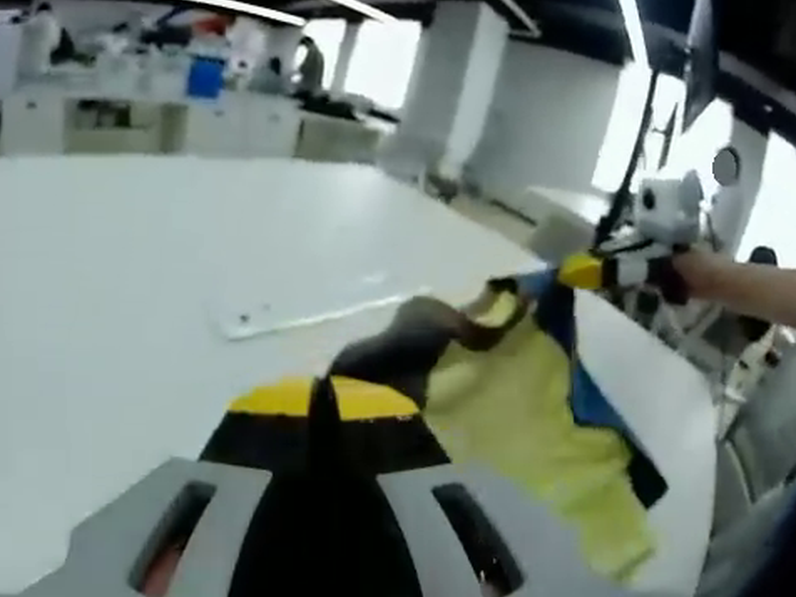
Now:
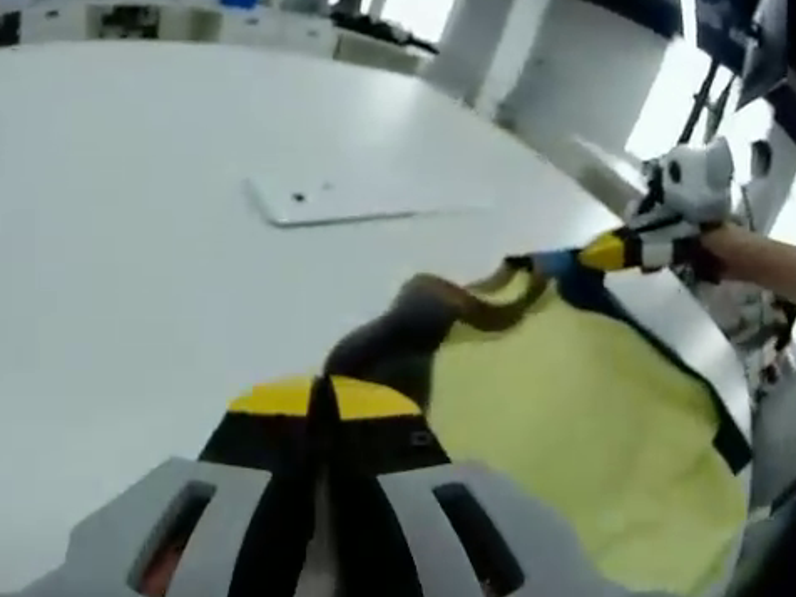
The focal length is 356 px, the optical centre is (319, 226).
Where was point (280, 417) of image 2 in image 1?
on the gripper
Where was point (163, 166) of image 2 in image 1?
[148, 296]
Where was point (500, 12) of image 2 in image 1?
[456, 72]
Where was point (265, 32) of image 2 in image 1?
[230, 123]
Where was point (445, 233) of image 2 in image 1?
[367, 330]
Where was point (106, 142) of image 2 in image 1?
[102, 275]
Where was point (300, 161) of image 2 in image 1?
[251, 282]
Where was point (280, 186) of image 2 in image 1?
[235, 307]
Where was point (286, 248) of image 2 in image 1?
[240, 357]
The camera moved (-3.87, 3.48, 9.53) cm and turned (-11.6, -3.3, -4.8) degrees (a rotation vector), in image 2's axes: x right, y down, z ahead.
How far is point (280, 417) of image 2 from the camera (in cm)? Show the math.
Match in image 1: it moves with the camera, so can't triangulate
Estimated depth ~ 8.1 cm
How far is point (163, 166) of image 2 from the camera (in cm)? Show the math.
Match in image 1: (148, 296)
Lens distortion: too large to triangulate
Estimated depth ~ 24.9 cm
